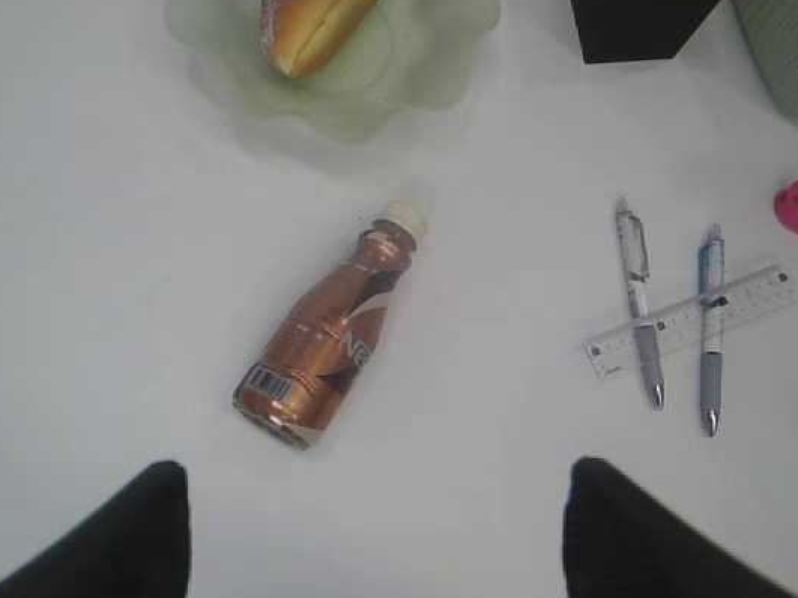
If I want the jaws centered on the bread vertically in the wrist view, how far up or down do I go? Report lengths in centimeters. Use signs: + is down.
-8.1
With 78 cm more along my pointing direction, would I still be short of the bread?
nope
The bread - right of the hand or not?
nope
